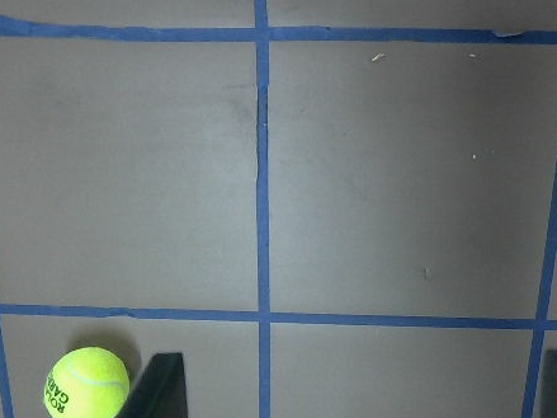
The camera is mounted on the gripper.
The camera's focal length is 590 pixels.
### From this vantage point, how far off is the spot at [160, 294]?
52.5 centimetres.

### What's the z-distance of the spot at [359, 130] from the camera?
46.8 centimetres.

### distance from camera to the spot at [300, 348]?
52.8 centimetres.

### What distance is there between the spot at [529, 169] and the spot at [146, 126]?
30.9 centimetres.

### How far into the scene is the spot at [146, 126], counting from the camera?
48.4 centimetres.

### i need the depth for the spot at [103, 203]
50.6 centimetres.

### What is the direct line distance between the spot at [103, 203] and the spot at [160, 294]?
9.1 centimetres.

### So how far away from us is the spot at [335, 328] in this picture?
51.9 centimetres.

